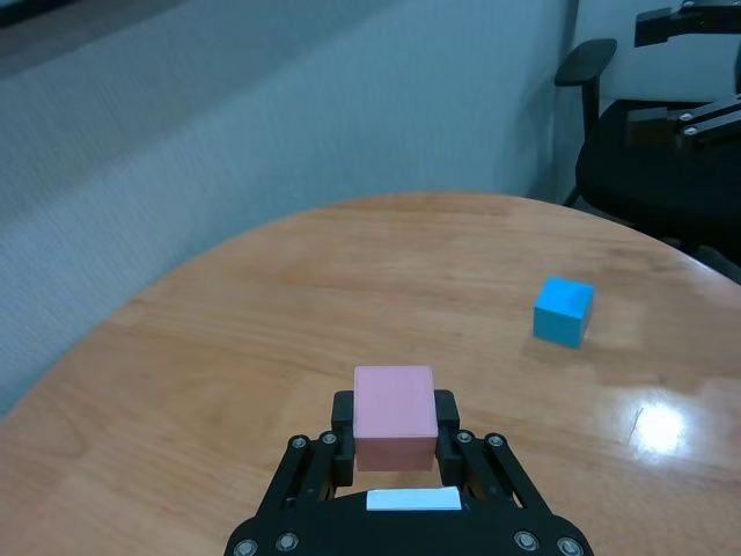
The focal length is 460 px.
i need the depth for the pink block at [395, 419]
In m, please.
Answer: 0.162 m
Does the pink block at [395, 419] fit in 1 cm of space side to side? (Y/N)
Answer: N
